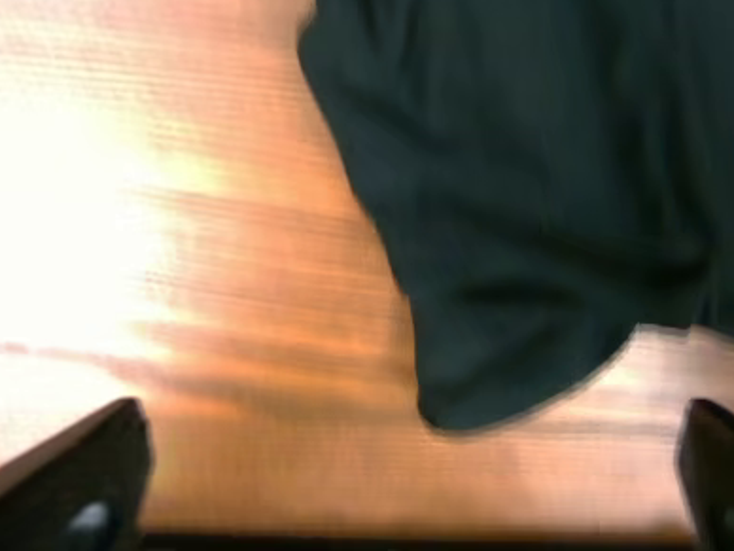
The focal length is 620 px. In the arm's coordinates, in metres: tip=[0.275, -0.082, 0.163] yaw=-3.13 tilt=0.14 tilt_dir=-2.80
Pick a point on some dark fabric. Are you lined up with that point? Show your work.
Dark fabric: at (664, 71)
Spot straight below the gripper: (361, 124)
Offset right in the image ≈ 0.132 m
Offset up in the image ≈ 0.019 m
Image right, in the arm's axes = (cos(yaw), sin(yaw)) = (cos(-3.13), sin(-3.13)) = (-1.000, -0.012)
Image up, in the arm's axes = (-sin(yaw), cos(yaw)) = (0.012, -1.000)
Move = offset right × image right + offset up × image up = 0.132 × (-1.000, -0.012) + 0.019 × (0.012, -1.000) = (-0.132, -0.021) m
Target = tip + move = (0.275, -0.082) + (-0.132, -0.021) = (0.143, -0.103) m
Length of the move = √((-0.132)² + (-0.021)²) = 0.134 m
Lined up (within 0.02 m)? 0.134 ≥ 0.02, so no
